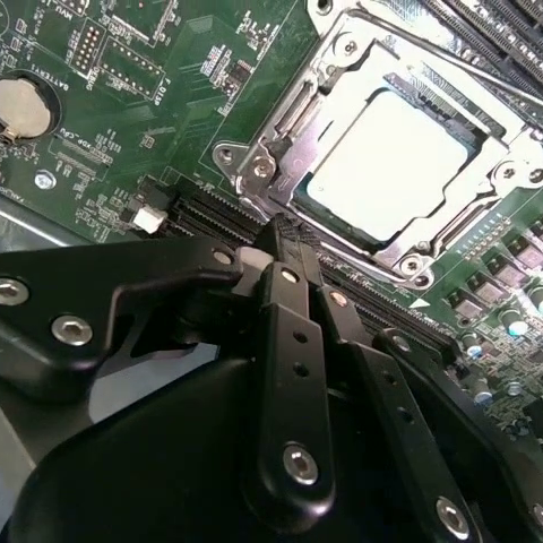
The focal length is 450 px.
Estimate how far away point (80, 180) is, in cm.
16.7
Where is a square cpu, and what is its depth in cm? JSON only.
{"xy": [397, 169], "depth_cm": 14.9}
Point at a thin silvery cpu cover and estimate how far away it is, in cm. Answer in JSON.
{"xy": [347, 62], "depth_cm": 13.3}
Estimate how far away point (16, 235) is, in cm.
16.7
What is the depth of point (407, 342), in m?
0.120
